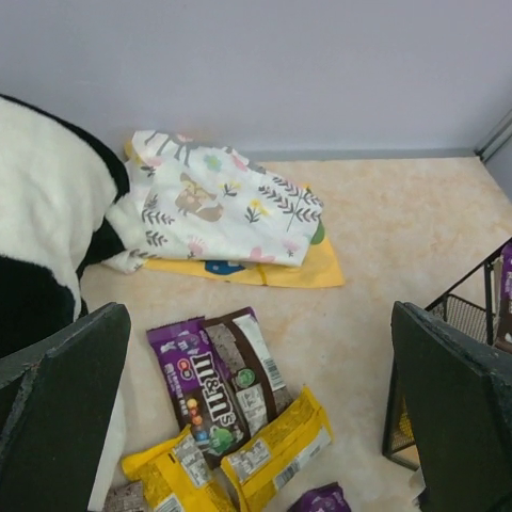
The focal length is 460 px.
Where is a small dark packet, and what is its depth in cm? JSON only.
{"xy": [234, 331], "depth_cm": 47.1}
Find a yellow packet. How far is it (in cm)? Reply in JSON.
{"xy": [259, 468], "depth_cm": 39.9}
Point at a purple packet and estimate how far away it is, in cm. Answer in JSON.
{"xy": [196, 376], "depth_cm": 43.8}
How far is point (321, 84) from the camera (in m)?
0.636
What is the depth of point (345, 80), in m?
0.643
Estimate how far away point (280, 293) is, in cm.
54.4
